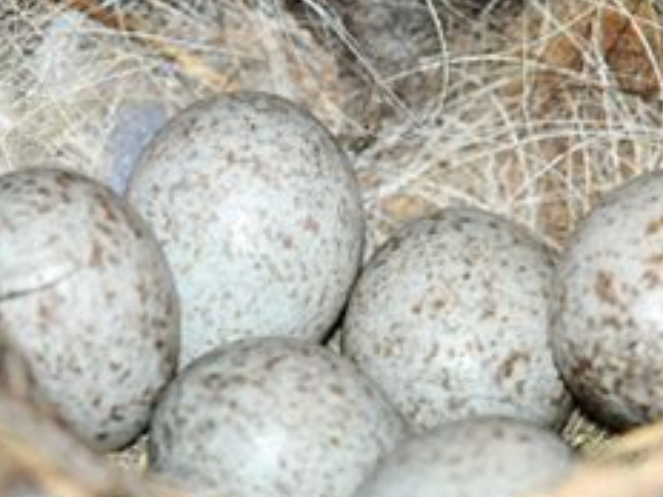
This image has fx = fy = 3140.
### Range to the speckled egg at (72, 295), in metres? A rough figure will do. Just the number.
0.17

